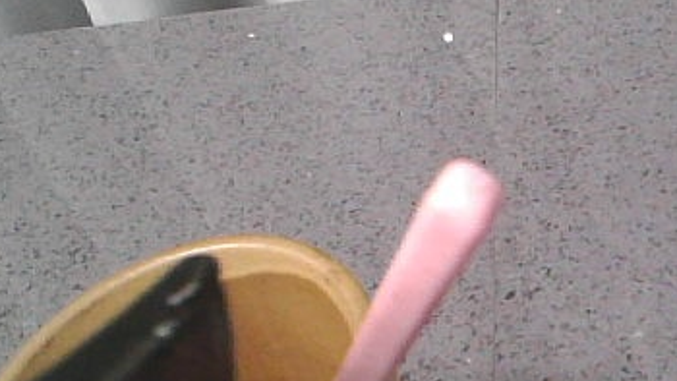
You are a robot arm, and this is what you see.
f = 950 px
the pink chopstick side-to-side offset from the jaws - left: 0.006 m
Cam view up-or-down from the gripper axis for the pink chopstick - up
the pink chopstick depth value - 0.102 m
